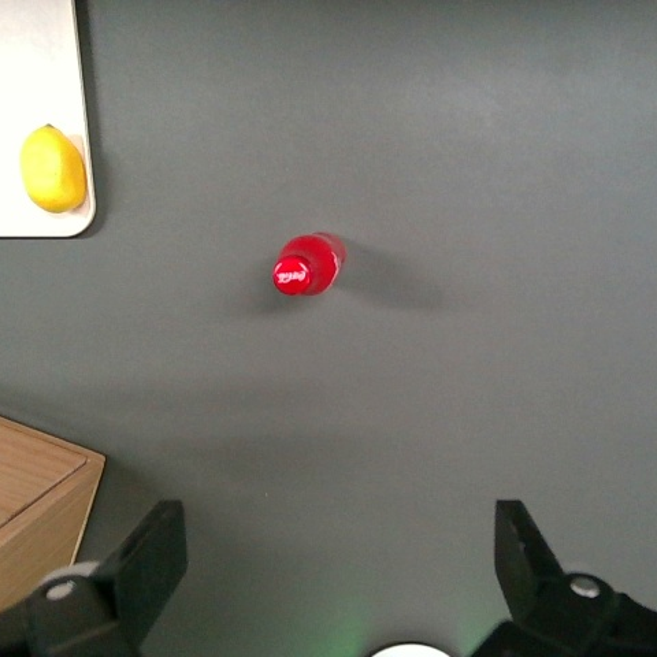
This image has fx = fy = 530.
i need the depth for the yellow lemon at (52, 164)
50 cm
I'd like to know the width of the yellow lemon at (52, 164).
6 cm
